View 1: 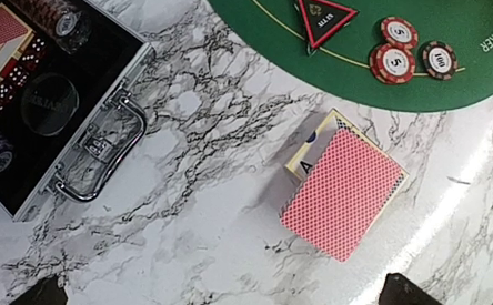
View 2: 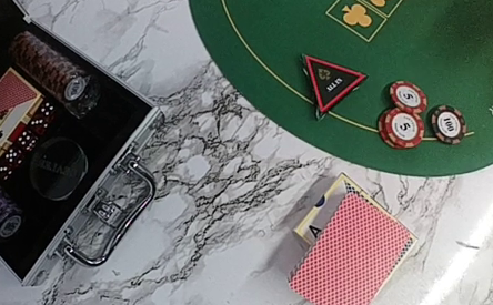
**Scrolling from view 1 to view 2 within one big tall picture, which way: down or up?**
up

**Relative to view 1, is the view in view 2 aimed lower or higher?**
higher

